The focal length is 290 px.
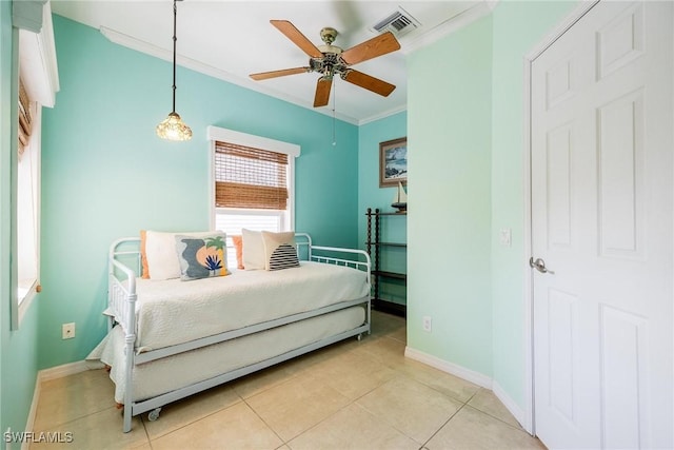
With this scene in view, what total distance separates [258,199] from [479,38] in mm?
2422

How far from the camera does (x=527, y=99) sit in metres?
1.54

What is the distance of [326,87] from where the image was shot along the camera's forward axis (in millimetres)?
2307

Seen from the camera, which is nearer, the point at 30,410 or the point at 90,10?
the point at 30,410

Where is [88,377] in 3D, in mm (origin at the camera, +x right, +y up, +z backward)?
(-1764, -1086, -2035)

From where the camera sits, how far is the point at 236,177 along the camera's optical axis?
117 inches

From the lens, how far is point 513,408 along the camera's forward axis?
5.36 ft

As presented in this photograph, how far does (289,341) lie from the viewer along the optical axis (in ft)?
7.23

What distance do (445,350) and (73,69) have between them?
136 inches

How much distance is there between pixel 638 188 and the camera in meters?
0.95

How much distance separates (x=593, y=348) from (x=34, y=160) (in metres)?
3.15

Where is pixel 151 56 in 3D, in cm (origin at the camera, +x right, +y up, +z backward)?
(-157, 142, -241)

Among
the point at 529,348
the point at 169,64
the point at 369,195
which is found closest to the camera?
the point at 529,348

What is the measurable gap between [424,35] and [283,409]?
9.28 feet

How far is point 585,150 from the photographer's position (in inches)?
46.0

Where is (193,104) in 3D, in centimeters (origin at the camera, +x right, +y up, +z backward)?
(-133, 111, -265)

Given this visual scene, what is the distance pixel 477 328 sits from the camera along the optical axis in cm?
200

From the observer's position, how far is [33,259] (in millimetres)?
1775

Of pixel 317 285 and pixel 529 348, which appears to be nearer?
pixel 529 348

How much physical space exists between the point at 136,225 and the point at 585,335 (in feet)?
9.65

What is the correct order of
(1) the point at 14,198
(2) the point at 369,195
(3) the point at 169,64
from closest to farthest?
1. (1) the point at 14,198
2. (3) the point at 169,64
3. (2) the point at 369,195

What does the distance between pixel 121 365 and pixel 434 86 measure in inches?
109

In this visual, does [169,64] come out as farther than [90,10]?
Yes
